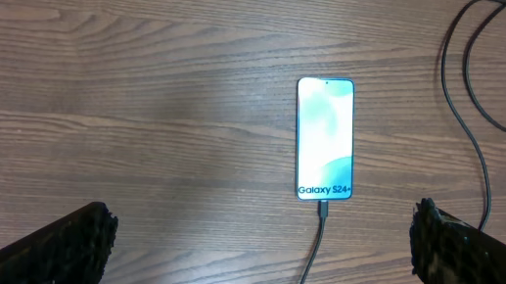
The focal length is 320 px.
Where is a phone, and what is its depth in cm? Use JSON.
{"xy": [323, 93], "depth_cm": 41.5}
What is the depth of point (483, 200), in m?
0.458
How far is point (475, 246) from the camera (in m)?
0.070
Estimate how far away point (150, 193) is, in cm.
39.2
